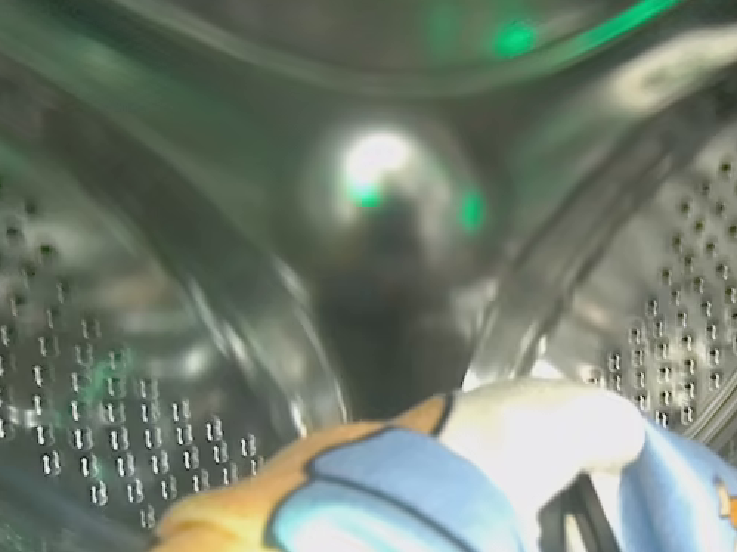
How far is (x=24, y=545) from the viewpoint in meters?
0.403

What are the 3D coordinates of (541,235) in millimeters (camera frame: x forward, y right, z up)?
(340, 80, 20)

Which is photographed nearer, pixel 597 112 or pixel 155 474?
pixel 597 112

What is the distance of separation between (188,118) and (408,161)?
0.093m

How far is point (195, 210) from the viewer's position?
1.166 ft

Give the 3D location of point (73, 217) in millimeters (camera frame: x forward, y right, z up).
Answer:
(367, -128, 25)

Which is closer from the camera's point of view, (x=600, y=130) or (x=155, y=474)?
(x=600, y=130)

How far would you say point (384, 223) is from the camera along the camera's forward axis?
344 millimetres

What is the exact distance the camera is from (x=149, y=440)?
406mm

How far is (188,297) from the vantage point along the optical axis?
0.373 metres

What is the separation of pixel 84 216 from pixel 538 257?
205 millimetres

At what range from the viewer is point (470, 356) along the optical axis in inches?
14.16

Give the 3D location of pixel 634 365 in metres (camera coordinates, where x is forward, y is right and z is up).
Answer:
(0.382, 0.144, -0.049)

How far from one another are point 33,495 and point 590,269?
0.305 m

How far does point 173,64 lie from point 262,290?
0.103 metres

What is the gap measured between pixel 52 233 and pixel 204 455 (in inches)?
5.13

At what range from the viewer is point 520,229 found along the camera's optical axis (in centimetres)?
34.0

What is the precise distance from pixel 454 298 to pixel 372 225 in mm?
51

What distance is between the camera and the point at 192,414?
1.312ft

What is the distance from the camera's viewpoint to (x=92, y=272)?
37.6cm
